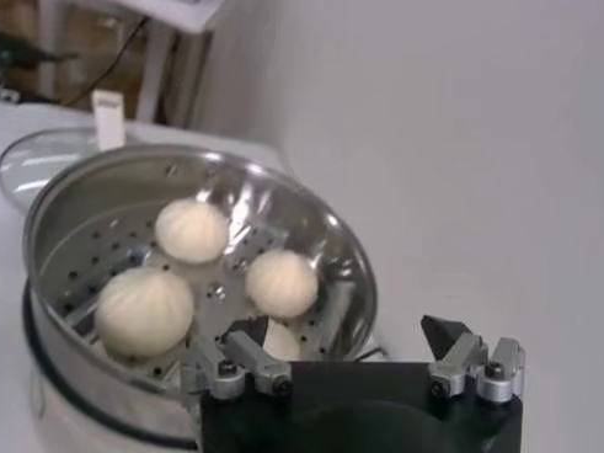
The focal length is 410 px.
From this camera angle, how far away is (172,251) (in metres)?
0.423

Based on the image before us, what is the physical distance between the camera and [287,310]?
40.2 centimetres

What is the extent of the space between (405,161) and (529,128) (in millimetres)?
210

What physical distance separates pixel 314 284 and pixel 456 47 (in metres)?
0.398

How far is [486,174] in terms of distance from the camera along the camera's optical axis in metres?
0.501

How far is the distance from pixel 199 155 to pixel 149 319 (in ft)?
0.691

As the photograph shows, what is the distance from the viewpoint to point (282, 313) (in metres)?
0.404

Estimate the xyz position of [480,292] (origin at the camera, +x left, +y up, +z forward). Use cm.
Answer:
(-22.5, -8.3, 49.8)

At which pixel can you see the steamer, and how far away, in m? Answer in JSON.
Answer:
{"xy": [78, 214], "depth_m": 0.383}

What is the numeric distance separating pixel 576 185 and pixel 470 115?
176 millimetres

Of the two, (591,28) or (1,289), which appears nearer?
(591,28)

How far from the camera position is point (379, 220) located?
0.685 metres

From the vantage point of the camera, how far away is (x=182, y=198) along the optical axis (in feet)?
1.577

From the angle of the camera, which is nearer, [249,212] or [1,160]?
[249,212]

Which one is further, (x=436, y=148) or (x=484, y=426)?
(x=436, y=148)

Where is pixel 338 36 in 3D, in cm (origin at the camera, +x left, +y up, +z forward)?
(-7.8, 39.4, 84.5)

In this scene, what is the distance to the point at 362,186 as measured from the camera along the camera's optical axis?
28.98 inches

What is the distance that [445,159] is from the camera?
56.3cm
